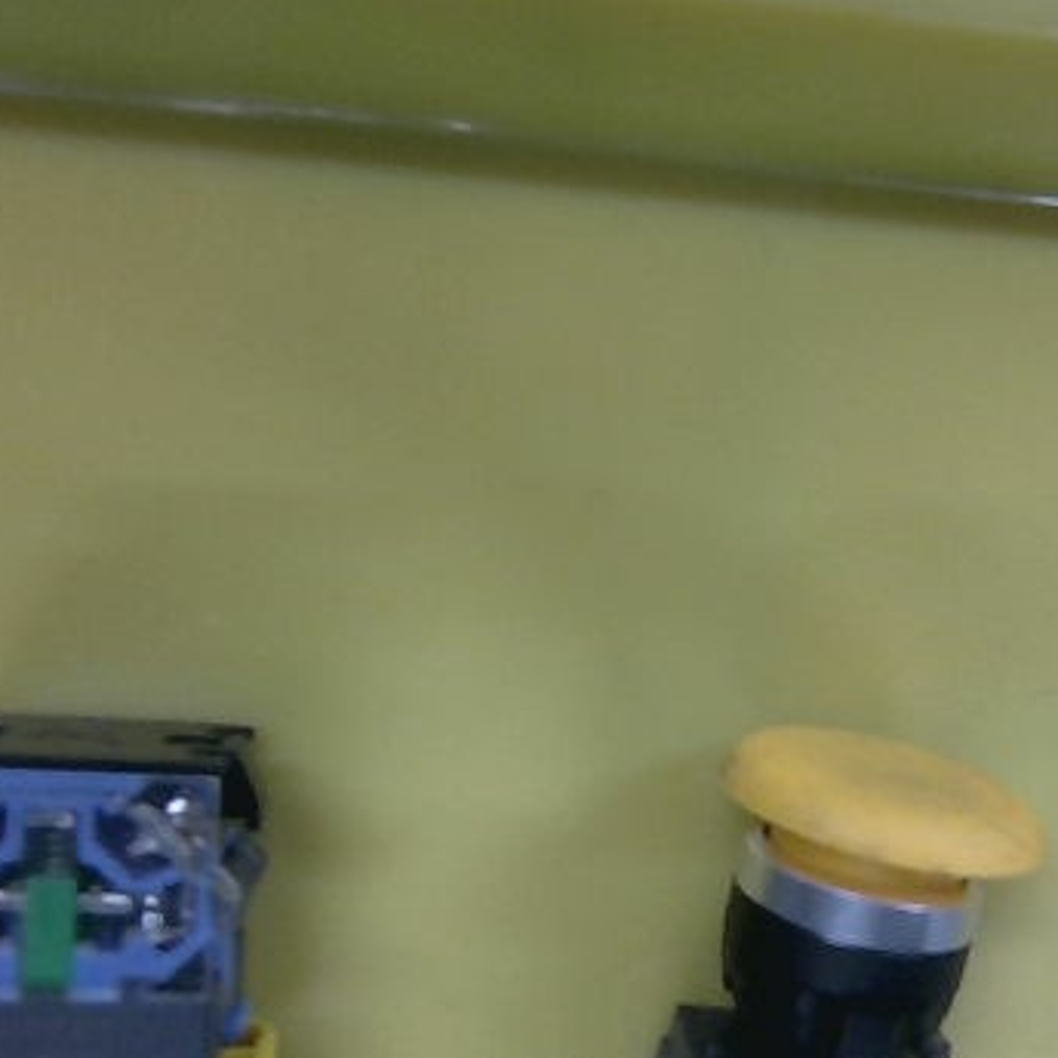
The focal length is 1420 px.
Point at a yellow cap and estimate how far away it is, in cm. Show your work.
Position in the image: (871, 813)
Opposite edges: (726, 786), (1043, 849)
Apparent size = √((1043 − 726)² + (849 − 786)²) = 323 px
Actual size ≈ 4.0 cm
Distance = focal length × actual size / apparent size = 1420 × 4.0 / 323 = 17.6 cm
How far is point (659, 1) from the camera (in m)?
0.146
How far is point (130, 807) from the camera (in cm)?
14.6
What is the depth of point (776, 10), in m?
0.148
